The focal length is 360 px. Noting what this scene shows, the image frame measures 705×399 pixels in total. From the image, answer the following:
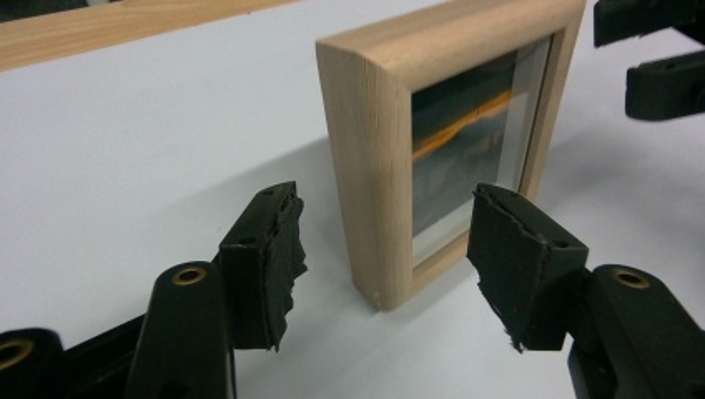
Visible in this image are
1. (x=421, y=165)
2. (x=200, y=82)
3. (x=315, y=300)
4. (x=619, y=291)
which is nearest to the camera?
(x=619, y=291)

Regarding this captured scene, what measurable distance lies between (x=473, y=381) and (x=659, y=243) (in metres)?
0.163

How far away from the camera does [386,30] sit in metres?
0.120

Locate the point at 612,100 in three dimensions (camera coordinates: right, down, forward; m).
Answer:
(0.225, -0.086, 0.310)

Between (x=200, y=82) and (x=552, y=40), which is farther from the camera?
(x=200, y=82)

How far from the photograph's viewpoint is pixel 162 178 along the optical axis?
0.210 m

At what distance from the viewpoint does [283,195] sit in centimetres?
9.6

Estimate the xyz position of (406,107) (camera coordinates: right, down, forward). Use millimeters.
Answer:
(17, -30, 116)

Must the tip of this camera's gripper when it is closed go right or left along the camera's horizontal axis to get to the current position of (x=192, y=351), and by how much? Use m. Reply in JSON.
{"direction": "left", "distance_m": 0.033}

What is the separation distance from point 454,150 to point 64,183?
0.211m

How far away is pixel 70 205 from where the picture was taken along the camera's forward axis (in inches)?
7.63

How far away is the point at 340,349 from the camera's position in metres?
0.170

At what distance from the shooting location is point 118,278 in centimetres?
17.6

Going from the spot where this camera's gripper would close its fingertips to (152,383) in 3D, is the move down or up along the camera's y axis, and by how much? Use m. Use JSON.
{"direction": "down", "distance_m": 0.017}

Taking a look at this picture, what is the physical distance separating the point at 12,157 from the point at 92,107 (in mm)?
52

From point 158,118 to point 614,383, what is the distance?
0.849ft

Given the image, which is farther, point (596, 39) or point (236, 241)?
point (596, 39)

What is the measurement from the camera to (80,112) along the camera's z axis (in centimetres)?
23.0

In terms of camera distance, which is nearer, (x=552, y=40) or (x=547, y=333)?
(x=547, y=333)

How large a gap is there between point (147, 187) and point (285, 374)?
0.131 metres

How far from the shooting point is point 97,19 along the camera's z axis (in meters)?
0.316

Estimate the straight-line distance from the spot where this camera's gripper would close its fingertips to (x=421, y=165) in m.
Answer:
0.045

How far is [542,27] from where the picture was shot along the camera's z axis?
140 millimetres

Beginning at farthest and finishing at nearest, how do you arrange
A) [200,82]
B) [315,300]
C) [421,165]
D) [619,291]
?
[200,82] > [315,300] > [421,165] > [619,291]

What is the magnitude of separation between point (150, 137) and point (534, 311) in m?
0.232

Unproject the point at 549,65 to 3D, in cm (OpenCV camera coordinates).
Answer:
(8.7, -6.0, 15.9)

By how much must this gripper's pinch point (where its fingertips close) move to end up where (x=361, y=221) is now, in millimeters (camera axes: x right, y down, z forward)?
(-6, 2, 36)
